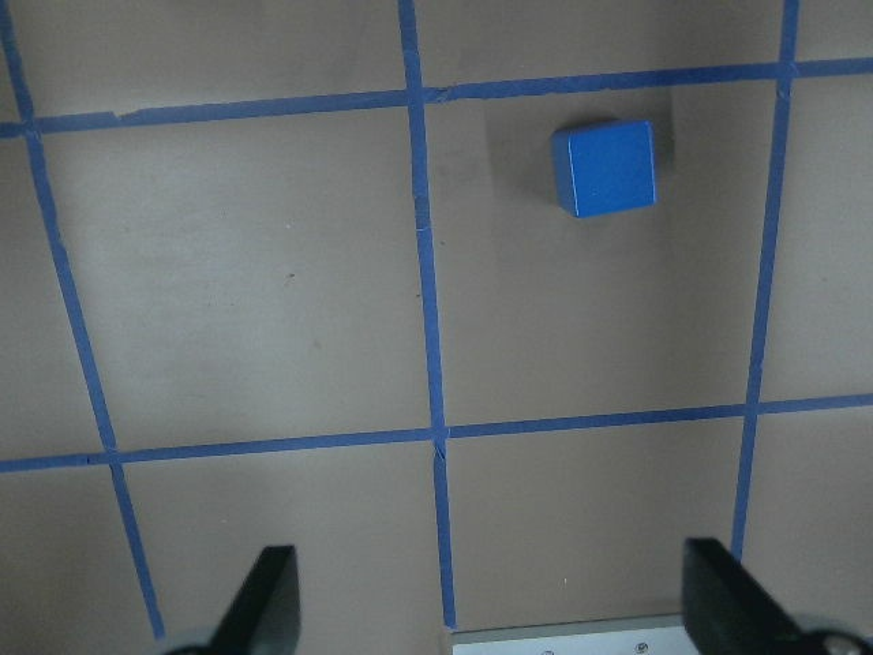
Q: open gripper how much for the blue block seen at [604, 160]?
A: ~59 mm
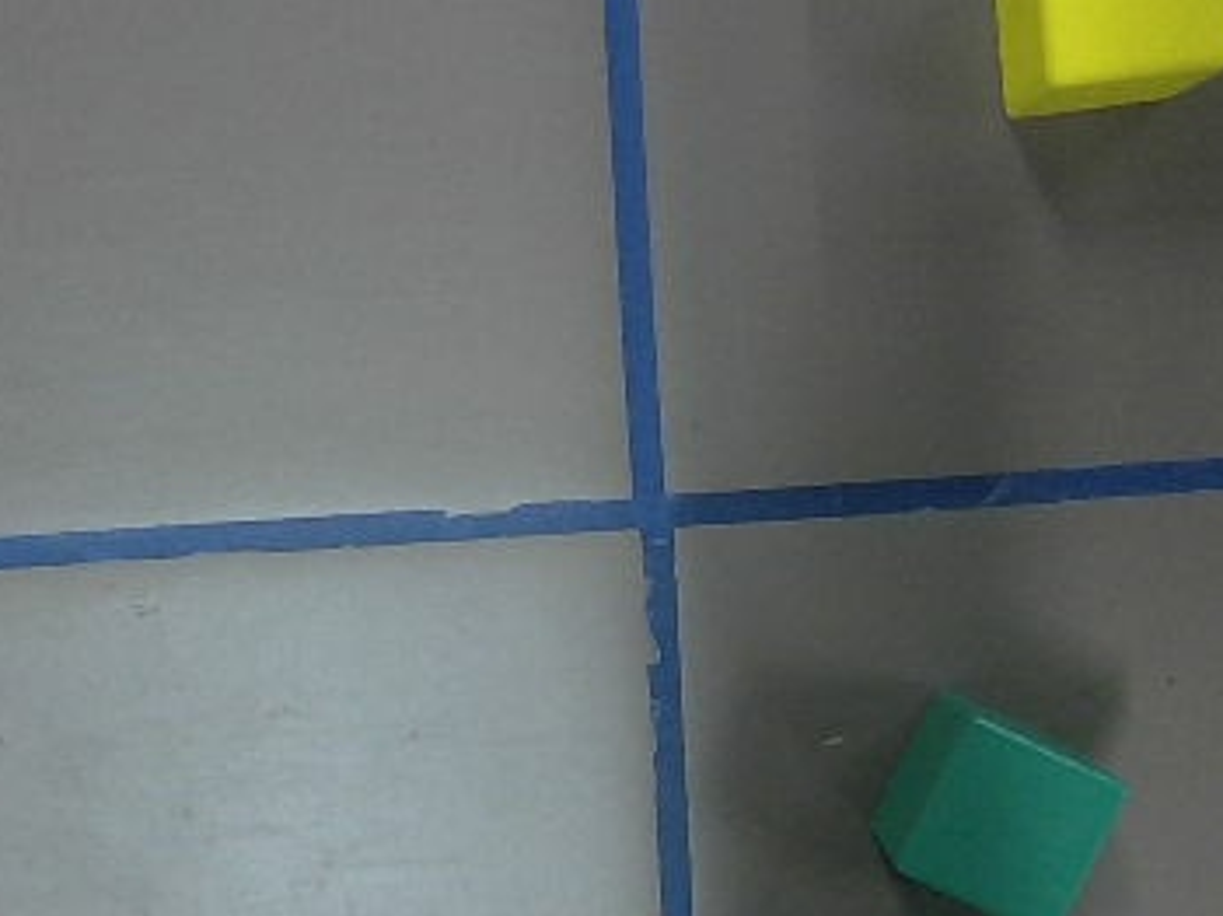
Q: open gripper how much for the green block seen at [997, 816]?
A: ~62 mm
